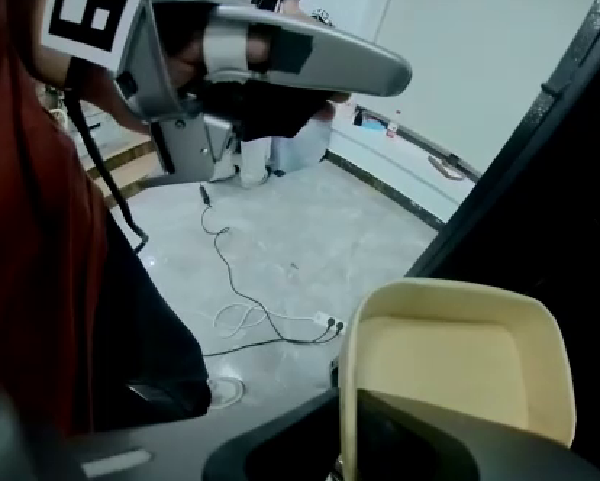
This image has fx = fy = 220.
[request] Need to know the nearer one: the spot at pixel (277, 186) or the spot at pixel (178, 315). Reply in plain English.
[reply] Of the spot at pixel (277, 186) and the spot at pixel (178, 315), the camera is closer to the spot at pixel (178, 315).
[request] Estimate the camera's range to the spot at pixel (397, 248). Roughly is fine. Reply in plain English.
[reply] From the viewpoint of this photo, the spot at pixel (397, 248) is 1.2 m away.
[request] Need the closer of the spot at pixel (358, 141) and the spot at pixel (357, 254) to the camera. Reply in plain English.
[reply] Comparing the spot at pixel (358, 141) and the spot at pixel (357, 254), the smaller distance from the camera belongs to the spot at pixel (357, 254).
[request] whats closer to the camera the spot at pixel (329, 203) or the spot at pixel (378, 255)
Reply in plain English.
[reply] Out of the spot at pixel (329, 203) and the spot at pixel (378, 255), closest to the camera is the spot at pixel (378, 255).
